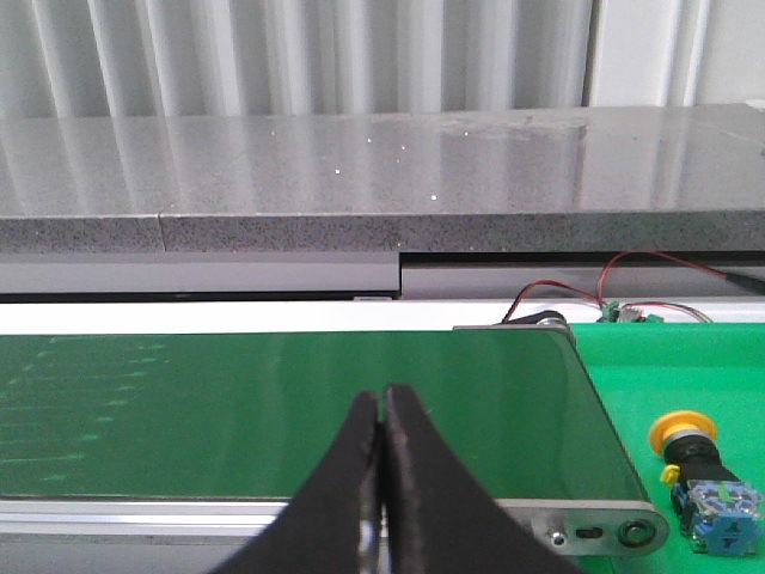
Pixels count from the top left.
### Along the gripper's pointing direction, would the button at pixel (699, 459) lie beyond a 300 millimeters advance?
No.

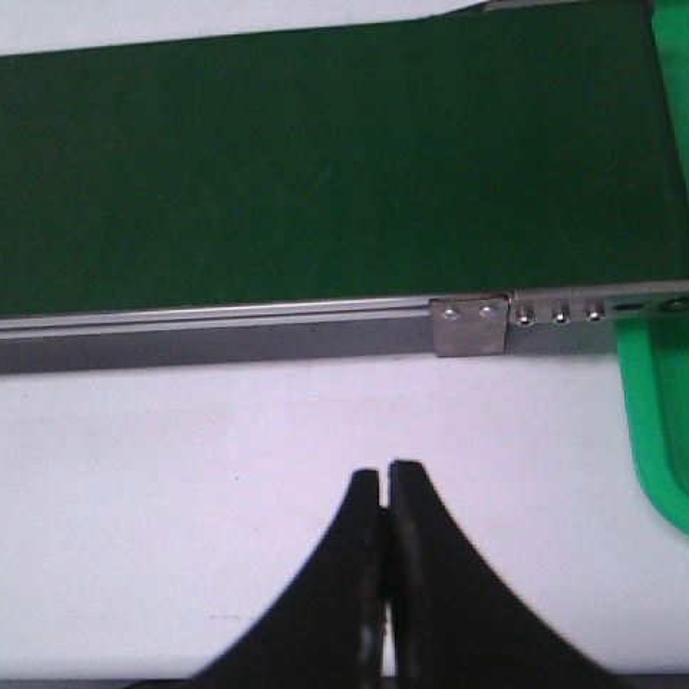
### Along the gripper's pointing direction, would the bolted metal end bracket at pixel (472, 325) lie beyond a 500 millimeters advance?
No.

